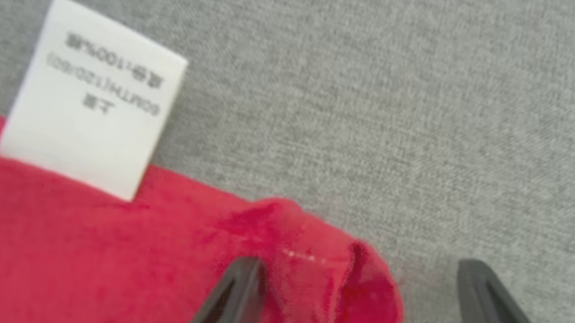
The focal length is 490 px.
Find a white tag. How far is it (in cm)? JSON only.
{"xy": [83, 129], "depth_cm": 9.6}
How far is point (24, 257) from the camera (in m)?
0.096
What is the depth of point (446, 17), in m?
0.132
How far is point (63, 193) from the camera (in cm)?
9.8
